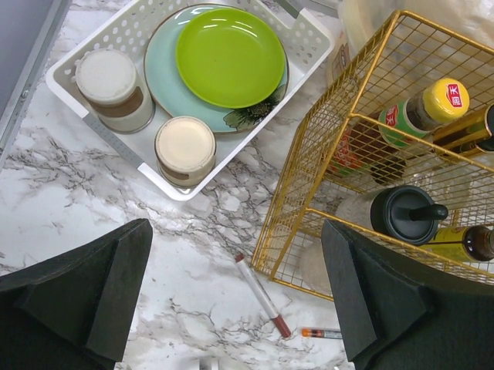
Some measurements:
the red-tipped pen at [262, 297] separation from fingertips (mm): 275
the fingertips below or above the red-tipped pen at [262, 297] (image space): above
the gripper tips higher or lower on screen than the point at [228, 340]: higher
